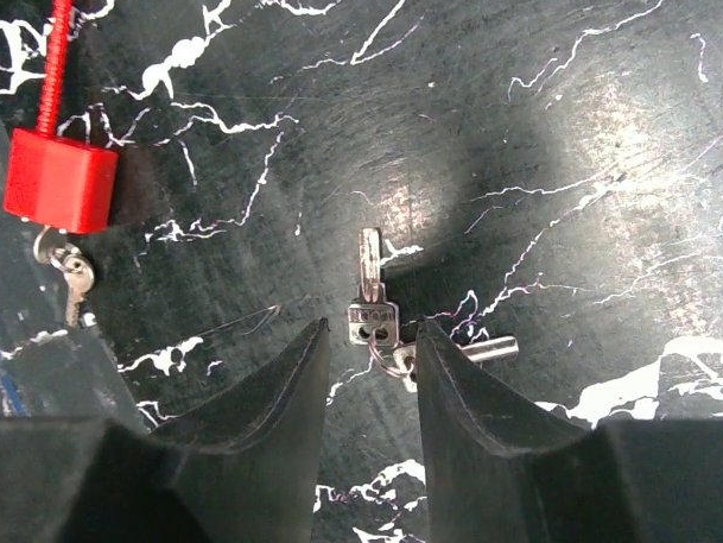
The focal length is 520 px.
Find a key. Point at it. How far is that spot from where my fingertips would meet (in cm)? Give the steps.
Where the fingertips would meet: at (370, 329), depth ≈ 14.9 cm
Key: at (374, 322), depth ≈ 17.6 cm
Forward = object depth − fingertip depth = 17.6 − 14.9 = 2.7 cm
Right of the fingertips ≈ 0.1 cm
Down from the fingertips ≈ 0.1 cm
Total distance = √(forward² + right² + down²) = √(2.7² + 0.1² + 0.1²) = 2.7 cm
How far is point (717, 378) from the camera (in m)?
0.153
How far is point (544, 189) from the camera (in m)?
0.155
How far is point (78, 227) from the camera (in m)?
0.184
